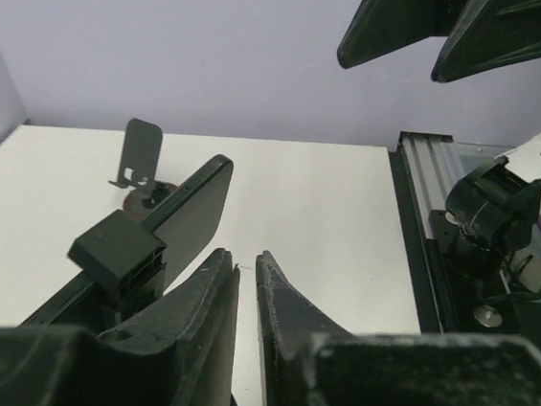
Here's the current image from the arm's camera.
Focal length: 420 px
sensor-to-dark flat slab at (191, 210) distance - 19cm
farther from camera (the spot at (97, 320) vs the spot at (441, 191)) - The spot at (441, 191)
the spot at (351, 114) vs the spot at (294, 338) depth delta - 69cm
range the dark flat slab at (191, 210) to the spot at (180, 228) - 1cm
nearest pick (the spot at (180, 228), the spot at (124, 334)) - The spot at (124, 334)
